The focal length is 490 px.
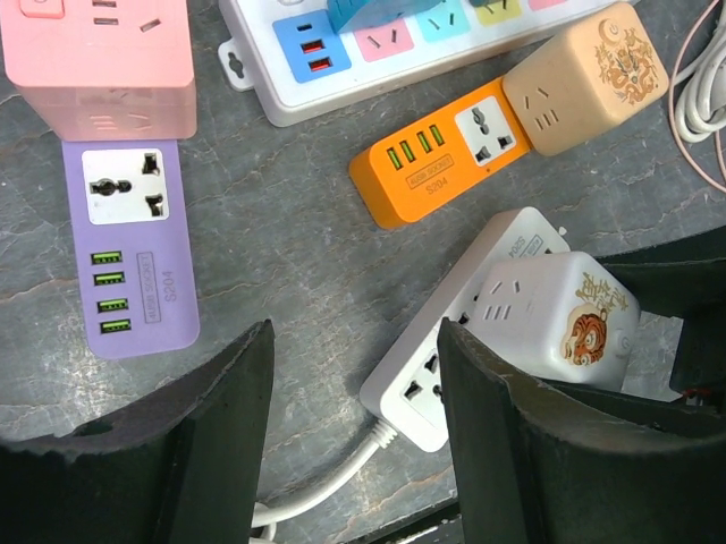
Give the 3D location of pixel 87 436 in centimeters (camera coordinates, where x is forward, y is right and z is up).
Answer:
(6.8, -3.9, -2.3)

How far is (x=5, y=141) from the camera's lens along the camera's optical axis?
234 millimetres

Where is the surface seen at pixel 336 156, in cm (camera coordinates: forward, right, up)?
(29.3, -1.6, 6.8)

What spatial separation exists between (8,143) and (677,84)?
461mm

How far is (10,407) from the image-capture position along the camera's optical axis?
0.755 feet

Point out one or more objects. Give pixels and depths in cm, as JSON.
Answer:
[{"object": "pink cube", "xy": [96, 51], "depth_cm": 16.8}, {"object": "purple socket block", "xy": [131, 244], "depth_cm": 22.4}]

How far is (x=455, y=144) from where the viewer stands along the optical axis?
28.5cm

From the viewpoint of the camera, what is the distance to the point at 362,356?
0.961ft

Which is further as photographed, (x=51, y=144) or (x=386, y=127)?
(x=386, y=127)

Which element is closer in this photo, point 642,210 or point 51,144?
point 51,144

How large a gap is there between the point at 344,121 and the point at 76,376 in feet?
0.656

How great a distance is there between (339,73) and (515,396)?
221mm

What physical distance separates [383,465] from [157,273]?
0.173 m

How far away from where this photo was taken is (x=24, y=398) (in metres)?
0.232

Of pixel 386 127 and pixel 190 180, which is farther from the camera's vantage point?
pixel 386 127

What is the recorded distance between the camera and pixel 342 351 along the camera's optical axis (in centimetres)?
28.9

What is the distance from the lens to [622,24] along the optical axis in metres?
0.256

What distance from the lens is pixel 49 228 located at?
0.784 ft
